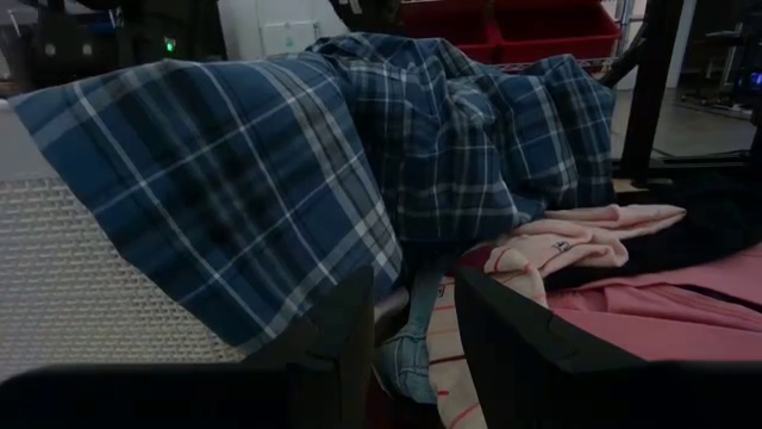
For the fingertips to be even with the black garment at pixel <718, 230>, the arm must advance 11 cm.
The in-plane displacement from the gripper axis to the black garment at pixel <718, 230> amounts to 18 cm right and 3 cm down.
